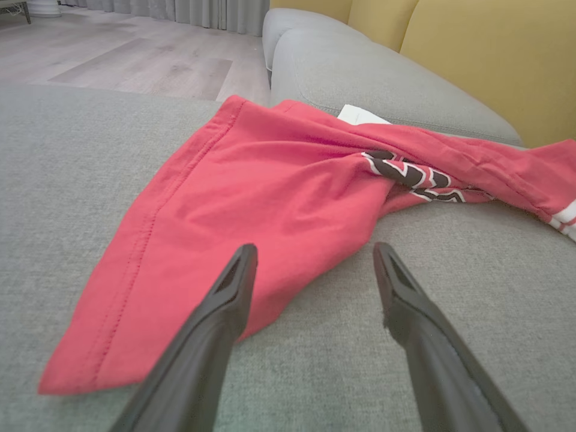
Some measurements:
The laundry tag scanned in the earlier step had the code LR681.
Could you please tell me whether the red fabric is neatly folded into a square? No, it isn't.
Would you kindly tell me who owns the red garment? I'm sorry, but the photo can't tell me who owns it.
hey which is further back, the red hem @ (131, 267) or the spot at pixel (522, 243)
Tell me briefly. The spot at pixel (522, 243) is the farther one.
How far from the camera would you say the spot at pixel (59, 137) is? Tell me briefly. Its depth is about 24.6 cm.
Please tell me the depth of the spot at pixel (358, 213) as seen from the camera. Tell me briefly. Roughly 17.3 cm from the viewpoint.
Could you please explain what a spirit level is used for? A spirit level is used to check whether a surface is perfectly horizontal or vertical.
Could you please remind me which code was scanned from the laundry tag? It was LR681.
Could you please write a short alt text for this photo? A crumpled red garment with dark and white markings lies on a grey surface in front of two dark gripper fingers.
